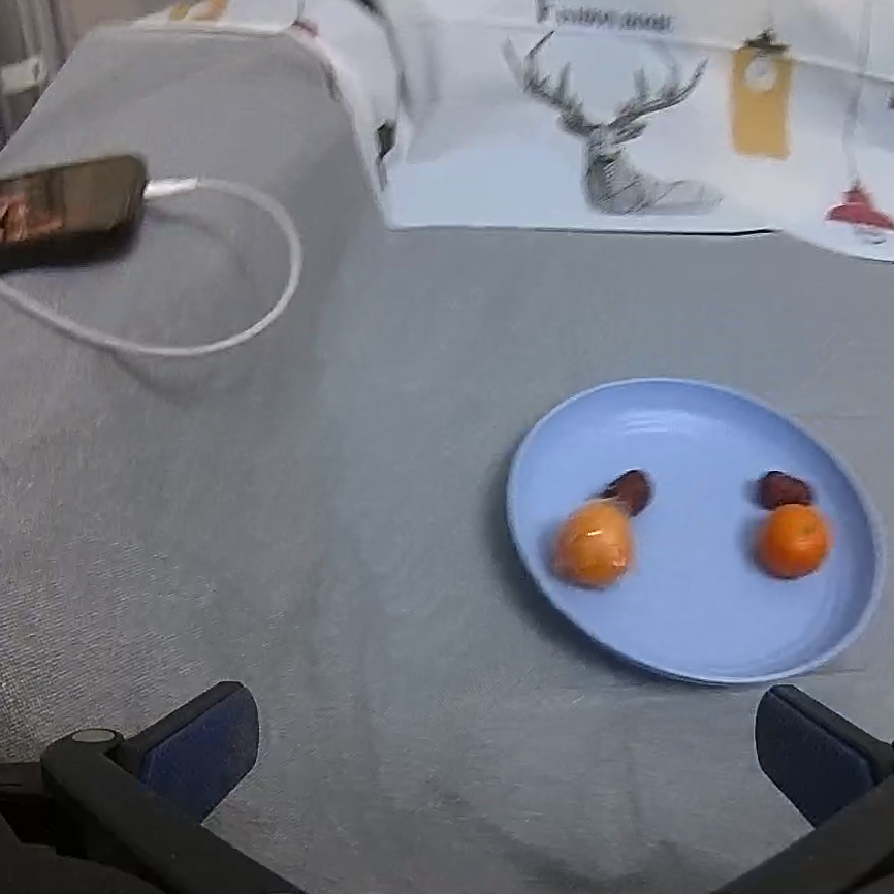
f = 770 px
Which would take less wrapping paper to cover completely, the small orange located at [795, 540] or the blue plate located at [698, 615]? the small orange
Should I tell someone to clear more table space for the small orange located at [795, 540] than for the blue plate located at [698, 615]? no
Suppose a caption reads 'the smartphone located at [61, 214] appears on the right side of the small orange located at [795, 540]'. Is the caption in error? yes
To slide the smartphone until it touches the small orange located at [795, 540], which way, left or right, must the smartphone be pushed as seen in the image? right
Compared with the spot now at the image centre, does the blue plate located at [698, 615] slip out of the picture later or earlier when the camera turns right? later
